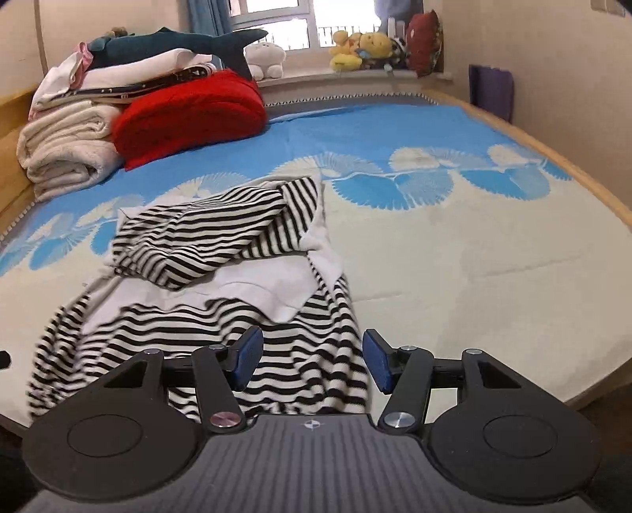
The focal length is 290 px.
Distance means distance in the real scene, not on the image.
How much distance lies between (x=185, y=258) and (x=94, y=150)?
0.89 metres

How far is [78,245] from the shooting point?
22.81 inches

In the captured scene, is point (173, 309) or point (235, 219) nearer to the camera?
point (173, 309)

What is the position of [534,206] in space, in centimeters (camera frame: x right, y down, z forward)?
(45.0, -11.9, 47.7)

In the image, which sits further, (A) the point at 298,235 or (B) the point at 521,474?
(A) the point at 298,235

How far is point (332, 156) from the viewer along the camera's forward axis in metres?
0.73

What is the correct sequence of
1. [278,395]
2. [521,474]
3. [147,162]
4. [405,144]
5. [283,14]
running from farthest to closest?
[283,14]
[147,162]
[405,144]
[278,395]
[521,474]

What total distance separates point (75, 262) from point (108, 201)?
1.034ft

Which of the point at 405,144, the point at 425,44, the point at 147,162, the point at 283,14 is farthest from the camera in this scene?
the point at 283,14

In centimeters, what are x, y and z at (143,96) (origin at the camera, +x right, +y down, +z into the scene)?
(-65.2, -63.8, 85.4)

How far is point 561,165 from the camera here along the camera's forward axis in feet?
1.84

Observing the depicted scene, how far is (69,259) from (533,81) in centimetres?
177.8

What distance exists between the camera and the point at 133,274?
0.46 m

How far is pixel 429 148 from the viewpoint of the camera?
0.73m

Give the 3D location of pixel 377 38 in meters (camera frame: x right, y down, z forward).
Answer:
(0.328, -1.191, 1.200)

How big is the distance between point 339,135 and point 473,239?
0.60 meters

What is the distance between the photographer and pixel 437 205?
19.98 inches

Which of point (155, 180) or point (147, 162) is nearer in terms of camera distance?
point (155, 180)

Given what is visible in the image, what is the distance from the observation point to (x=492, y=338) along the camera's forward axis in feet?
0.95

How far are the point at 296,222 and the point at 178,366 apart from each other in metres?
0.41

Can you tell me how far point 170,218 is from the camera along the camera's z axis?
1.683 feet

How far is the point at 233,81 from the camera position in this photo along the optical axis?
92.6 cm

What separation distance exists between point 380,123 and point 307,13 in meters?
1.62
